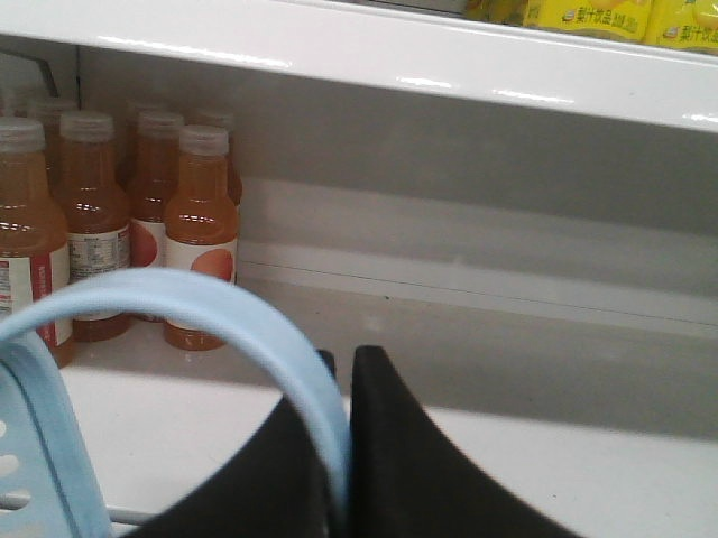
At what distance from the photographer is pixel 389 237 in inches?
25.35

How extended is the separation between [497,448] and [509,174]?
11.83 inches

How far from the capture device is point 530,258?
0.652 metres

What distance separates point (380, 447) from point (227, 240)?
0.417 m

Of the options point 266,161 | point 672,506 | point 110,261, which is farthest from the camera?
point 266,161

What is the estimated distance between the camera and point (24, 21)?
223 millimetres

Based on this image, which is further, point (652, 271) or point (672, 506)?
point (652, 271)

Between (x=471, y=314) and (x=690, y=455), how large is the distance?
253 millimetres

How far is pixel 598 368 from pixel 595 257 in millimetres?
136

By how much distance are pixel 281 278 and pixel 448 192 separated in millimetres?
222

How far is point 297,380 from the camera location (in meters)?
0.092

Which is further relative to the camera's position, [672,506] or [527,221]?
[527,221]

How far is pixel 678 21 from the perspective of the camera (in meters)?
0.300

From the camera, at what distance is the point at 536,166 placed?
0.609 meters

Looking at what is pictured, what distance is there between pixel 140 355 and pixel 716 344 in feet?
2.130

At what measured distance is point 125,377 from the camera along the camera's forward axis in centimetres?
46.3

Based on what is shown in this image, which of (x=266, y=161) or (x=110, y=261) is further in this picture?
(x=266, y=161)

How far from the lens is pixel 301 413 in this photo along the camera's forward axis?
8.6 centimetres

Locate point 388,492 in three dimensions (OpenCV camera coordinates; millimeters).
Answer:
(5, 30, 66)

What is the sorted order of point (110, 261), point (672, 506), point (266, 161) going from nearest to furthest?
point (672, 506), point (110, 261), point (266, 161)

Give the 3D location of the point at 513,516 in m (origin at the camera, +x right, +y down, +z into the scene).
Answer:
(0.018, 0.030, 0.061)

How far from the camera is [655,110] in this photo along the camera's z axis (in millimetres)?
235

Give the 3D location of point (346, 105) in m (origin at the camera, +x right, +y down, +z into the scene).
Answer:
(-0.002, -0.149, 0.587)
